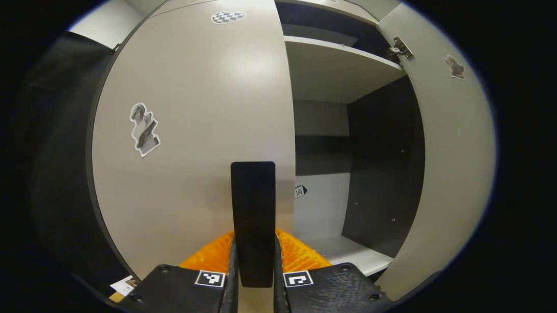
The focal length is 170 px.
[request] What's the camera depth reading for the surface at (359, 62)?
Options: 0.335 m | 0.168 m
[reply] 0.168 m
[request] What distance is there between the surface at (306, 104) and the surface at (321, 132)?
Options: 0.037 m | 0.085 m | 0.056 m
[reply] 0.085 m
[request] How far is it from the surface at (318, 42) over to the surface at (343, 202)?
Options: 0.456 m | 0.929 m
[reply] 0.456 m
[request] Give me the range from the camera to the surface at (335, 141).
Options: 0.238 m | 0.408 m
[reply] 0.408 m
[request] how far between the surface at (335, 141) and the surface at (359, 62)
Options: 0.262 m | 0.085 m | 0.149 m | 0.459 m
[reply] 0.262 m
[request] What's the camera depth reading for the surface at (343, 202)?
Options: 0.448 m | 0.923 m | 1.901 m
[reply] 0.448 m
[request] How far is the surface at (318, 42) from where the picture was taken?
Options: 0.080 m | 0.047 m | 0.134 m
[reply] 0.134 m
